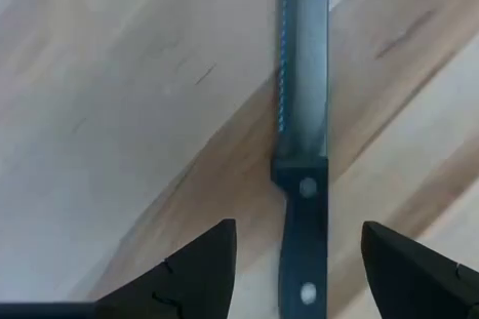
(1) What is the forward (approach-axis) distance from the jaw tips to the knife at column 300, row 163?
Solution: 1.8 centimeters from the fingertips.
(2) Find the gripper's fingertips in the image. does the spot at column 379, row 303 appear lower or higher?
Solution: The spot at column 379, row 303 is lower in the image.
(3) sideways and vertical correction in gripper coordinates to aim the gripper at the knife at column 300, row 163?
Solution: Move the gripper 0.1 centimeters right and 2.1 centimeters up.
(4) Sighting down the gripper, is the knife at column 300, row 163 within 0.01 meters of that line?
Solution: no
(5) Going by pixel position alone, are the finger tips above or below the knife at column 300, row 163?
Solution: In the frame, the finger tips are below the knife at column 300, row 163.
